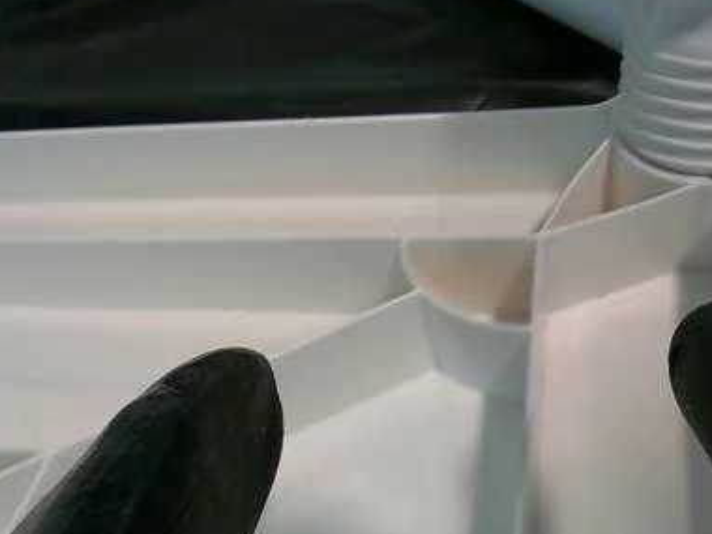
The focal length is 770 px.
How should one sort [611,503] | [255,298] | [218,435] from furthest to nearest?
[255,298] > [611,503] > [218,435]

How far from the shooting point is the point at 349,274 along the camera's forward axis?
204 mm

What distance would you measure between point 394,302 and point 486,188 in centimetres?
5.9

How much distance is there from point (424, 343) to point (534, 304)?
28 millimetres

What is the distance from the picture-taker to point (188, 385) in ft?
0.28

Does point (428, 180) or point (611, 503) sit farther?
point (428, 180)

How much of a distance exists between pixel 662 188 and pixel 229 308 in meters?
0.12

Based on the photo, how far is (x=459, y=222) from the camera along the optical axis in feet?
0.70

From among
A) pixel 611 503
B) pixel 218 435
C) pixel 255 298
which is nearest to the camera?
pixel 218 435

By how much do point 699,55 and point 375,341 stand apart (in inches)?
3.93

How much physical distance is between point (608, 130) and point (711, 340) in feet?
0.38

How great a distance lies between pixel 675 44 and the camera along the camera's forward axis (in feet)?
0.56

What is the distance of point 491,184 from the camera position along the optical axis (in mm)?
218

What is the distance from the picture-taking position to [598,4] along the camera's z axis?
25.1 cm

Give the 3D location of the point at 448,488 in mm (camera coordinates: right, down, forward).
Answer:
(20, 48, 161)

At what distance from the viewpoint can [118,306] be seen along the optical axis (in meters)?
0.23

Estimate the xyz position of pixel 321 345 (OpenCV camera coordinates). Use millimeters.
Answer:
(-8, 19, 178)

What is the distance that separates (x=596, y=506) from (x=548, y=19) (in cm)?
19.7

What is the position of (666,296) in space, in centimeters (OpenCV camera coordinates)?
(7.4, 0.7, 17.5)

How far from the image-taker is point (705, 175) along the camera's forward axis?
0.18m

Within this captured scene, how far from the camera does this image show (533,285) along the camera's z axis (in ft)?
0.59

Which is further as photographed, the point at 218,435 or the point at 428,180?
the point at 428,180

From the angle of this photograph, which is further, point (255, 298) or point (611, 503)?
point (255, 298)
